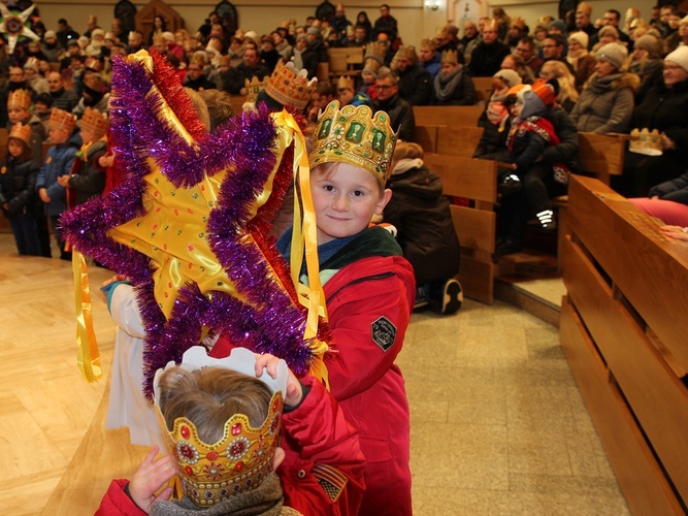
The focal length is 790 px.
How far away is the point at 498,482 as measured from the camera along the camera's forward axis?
286 cm

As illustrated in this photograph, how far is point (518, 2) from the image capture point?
1573 centimetres

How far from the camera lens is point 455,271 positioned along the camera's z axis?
488 cm

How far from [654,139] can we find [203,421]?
177 inches

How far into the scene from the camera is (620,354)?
9.62 ft

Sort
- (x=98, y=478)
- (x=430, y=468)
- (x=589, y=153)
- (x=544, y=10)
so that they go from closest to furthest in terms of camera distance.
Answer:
1. (x=98, y=478)
2. (x=430, y=468)
3. (x=589, y=153)
4. (x=544, y=10)

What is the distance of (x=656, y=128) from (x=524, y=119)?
2.76 ft

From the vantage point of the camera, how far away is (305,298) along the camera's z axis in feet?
4.49

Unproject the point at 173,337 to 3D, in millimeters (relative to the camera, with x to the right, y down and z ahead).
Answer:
(-281, 132, 1301)

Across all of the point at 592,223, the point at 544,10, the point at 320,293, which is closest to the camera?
the point at 320,293

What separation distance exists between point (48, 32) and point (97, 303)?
1191 centimetres

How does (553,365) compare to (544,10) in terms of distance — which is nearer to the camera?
(553,365)

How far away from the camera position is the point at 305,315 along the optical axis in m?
1.33

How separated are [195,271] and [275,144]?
255 mm

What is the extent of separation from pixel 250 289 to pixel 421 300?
12.3 ft

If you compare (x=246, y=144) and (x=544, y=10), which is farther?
(x=544, y=10)

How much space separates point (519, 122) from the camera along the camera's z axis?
17.9 feet

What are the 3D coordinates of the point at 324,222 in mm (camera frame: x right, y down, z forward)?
(-39, -71, 1584)

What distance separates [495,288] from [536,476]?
2460 mm

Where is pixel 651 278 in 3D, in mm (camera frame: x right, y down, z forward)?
(965, 63, 2508)

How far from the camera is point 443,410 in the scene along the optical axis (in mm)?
3485

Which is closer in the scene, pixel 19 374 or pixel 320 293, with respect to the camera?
pixel 320 293

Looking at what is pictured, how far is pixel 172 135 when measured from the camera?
51.4 inches
